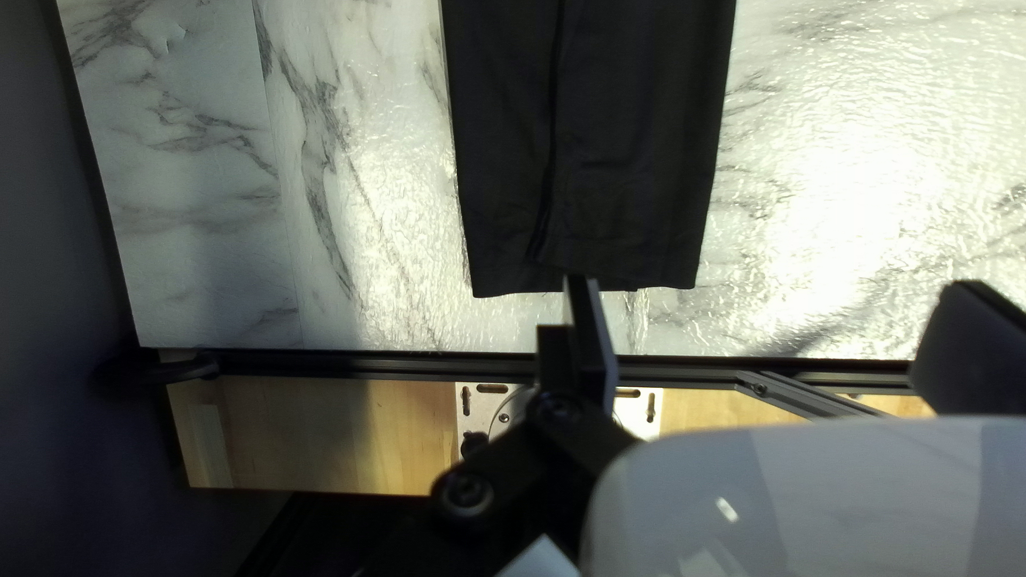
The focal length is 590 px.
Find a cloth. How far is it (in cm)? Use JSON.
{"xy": [589, 77], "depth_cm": 43.3}
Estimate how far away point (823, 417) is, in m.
0.44
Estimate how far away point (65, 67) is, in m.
0.47
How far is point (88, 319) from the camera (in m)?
0.52
